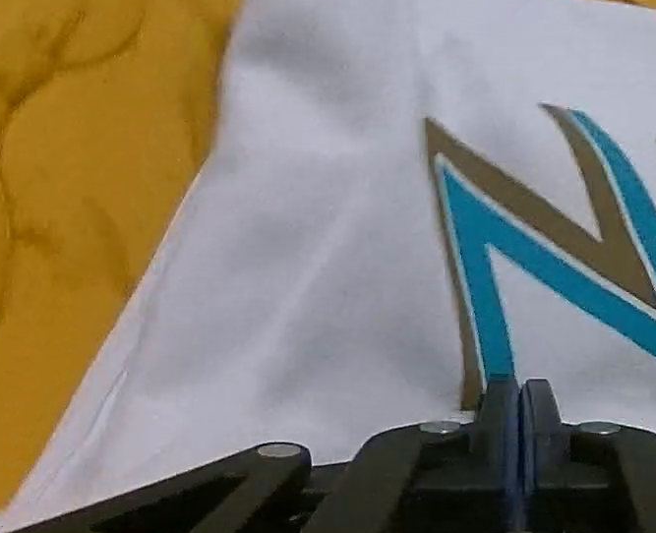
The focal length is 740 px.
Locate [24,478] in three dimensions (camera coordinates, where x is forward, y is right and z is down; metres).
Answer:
(0.130, -0.061, 0.040)

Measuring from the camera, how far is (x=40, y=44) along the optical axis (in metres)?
0.20

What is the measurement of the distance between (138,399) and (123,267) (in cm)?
3.5

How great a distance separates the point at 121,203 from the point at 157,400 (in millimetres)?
56

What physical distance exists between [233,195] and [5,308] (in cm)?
5.7

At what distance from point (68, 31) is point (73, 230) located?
0.08 meters

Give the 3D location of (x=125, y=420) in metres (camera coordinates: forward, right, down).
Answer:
(0.137, -0.040, 0.029)

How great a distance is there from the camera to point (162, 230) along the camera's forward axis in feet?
0.56

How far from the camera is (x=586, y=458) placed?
0.10 metres

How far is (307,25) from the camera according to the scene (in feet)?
0.58

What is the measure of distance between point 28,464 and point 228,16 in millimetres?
160

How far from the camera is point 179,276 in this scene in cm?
15.3

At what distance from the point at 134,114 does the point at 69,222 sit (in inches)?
1.65

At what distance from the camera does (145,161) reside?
0.18 meters

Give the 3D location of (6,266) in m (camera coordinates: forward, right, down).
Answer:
(0.155, -0.074, 0.001)

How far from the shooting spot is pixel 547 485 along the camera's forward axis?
0.311 ft

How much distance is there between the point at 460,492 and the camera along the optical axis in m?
0.09

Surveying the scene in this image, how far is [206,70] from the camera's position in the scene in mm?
214
